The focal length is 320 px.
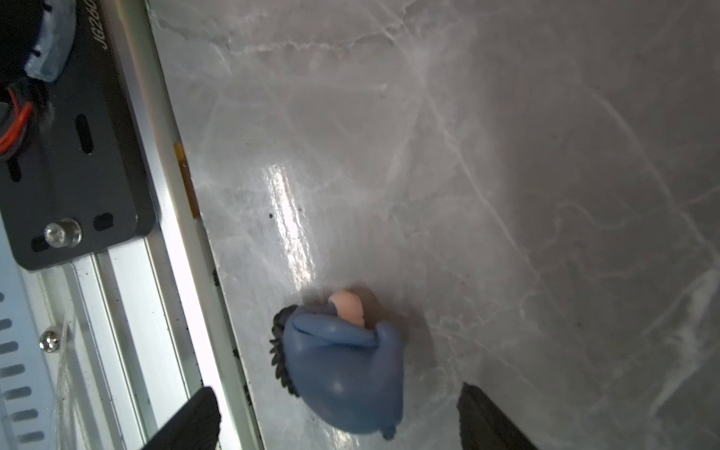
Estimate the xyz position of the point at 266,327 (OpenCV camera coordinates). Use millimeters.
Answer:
(-39, 40, 130)

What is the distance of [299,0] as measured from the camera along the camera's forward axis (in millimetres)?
119

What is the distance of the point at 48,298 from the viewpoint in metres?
0.14

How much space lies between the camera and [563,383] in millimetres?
120

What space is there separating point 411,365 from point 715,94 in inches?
5.08

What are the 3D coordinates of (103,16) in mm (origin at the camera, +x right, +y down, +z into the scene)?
(-110, -83, 128)

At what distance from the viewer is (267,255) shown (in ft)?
0.42

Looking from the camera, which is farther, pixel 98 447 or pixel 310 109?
pixel 98 447

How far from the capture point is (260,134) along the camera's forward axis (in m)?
0.12

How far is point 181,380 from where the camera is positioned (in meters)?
0.14

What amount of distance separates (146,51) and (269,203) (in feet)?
0.26

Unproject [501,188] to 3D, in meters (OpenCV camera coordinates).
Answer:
(0.050, -0.012, 0.117)

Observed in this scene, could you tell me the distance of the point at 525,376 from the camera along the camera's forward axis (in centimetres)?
12.1

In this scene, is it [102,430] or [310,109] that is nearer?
[310,109]

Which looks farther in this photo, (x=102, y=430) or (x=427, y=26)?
(x=102, y=430)

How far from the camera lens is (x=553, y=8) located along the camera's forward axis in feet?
0.36

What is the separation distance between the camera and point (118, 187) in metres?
0.12

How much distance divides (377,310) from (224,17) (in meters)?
0.12

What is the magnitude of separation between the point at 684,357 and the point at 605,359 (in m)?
0.02

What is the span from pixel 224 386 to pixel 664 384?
6.51 inches
